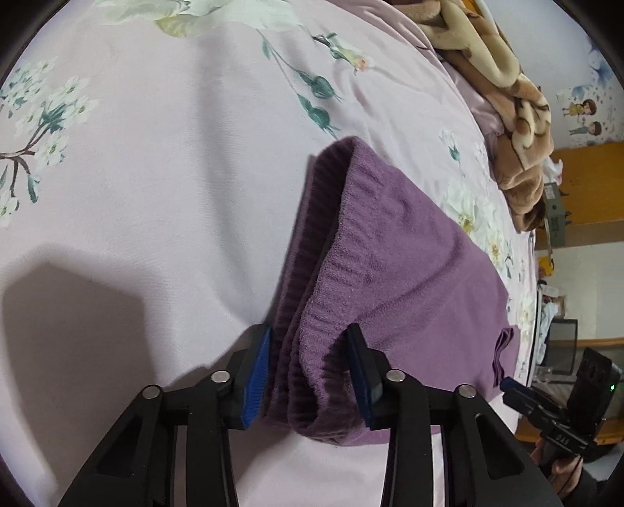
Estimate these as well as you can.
Input: Who's closer to the camera, the spot at pixel (201, 123) or the spot at pixel (392, 79)?
Output: The spot at pixel (201, 123)
Input: How far does the camera sit from the spot at pixel (449, 313)?
Output: 18 centimetres
Input: Distance of the spot at pixel (155, 264) relative to the spot at pixel (177, 128)?
Output: 6 centimetres
Input: Give the 3D distance separating the spot at pixel (223, 390) and the spot at pixel (392, 79).
Output: 31 centimetres
Input: Give me the depth of the spot at pixel (223, 390).
Output: 6 centimetres
Input: How far into the scene is the spot at pixel (177, 128), counting from the camera?
Output: 8 centimetres
Input: Find the distance between the spot at pixel (155, 264) and the camera.
Output: 8 centimetres
Input: How much distance separates the camera from the spot at pixel (147, 268)?
Output: 7 centimetres
